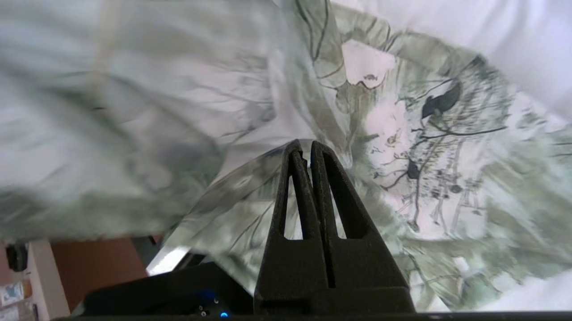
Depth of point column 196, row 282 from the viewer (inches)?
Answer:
roughly 16.9 inches
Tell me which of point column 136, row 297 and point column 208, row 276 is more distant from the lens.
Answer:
point column 208, row 276
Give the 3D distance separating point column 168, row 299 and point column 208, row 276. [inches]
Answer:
roughly 3.5 inches
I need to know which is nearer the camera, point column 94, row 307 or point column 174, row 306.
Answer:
point column 94, row 307
